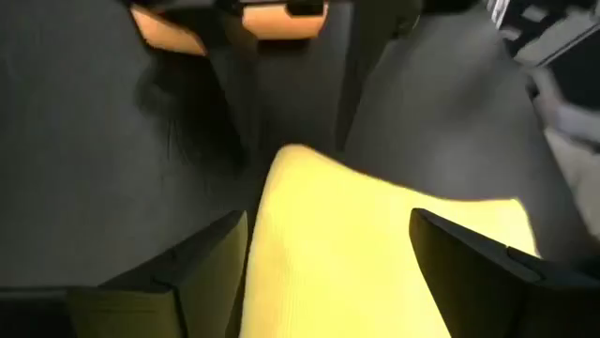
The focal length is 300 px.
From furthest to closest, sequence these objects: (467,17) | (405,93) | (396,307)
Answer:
(467,17), (405,93), (396,307)

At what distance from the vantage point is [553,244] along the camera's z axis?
0.254 meters

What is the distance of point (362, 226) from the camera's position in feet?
0.636

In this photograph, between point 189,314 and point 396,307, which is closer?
point 189,314

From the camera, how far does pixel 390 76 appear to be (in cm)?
26.0

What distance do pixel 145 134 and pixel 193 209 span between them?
0.167ft

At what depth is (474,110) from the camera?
0.285m

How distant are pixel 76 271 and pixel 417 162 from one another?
221 mm

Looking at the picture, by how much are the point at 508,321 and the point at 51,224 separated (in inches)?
6.96

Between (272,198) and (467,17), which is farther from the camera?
(467,17)

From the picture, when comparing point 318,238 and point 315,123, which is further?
point 315,123

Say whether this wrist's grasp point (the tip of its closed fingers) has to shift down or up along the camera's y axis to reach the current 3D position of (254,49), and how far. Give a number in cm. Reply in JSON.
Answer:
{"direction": "up", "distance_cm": 8.5}

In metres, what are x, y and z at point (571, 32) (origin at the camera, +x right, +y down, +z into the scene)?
(1.794, -0.929, 2.005)

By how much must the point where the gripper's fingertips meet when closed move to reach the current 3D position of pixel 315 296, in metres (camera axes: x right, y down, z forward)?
(-0.003, 0.050, 0.058)

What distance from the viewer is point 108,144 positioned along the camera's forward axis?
161 mm

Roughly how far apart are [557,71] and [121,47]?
2759 mm

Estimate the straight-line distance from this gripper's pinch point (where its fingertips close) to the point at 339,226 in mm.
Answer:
81

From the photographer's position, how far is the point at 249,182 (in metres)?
0.180

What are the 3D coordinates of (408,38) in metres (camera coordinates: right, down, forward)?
(0.102, -0.129, 0.291)

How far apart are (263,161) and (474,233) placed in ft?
0.426

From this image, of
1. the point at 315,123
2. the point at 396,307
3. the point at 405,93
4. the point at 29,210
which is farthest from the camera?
the point at 405,93

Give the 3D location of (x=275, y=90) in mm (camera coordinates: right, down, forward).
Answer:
(-19, -57, 212)

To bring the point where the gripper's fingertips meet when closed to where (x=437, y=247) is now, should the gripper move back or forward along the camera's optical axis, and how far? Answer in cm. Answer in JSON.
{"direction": "back", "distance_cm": 2.1}

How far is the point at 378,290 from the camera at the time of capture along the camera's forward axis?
0.597 feet

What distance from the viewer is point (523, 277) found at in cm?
6.0

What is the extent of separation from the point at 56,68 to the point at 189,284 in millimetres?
172

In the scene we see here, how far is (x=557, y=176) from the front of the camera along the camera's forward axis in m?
0.292
